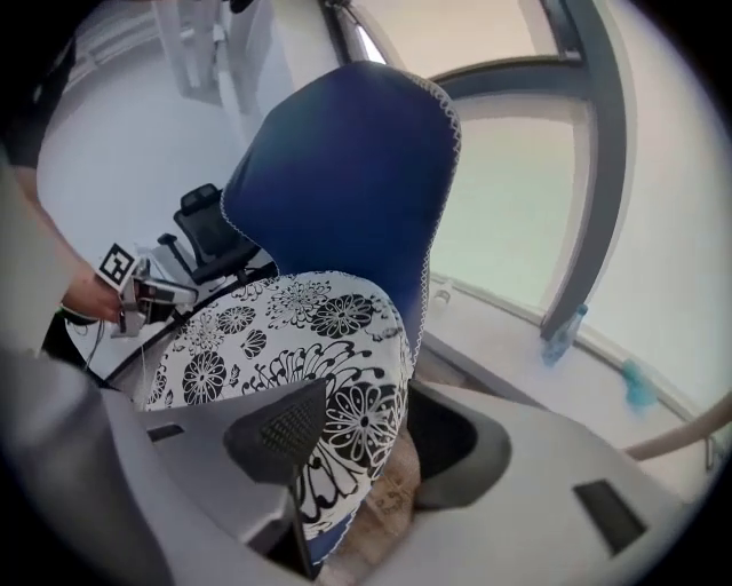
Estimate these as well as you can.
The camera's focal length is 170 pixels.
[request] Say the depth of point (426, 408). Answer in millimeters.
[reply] 83
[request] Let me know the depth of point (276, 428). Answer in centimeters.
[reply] 5.8
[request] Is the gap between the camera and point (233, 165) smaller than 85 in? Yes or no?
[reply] yes
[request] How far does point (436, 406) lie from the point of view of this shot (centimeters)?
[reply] 7.5
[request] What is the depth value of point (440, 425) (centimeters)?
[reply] 7.1
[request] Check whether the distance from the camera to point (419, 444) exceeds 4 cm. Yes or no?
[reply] yes
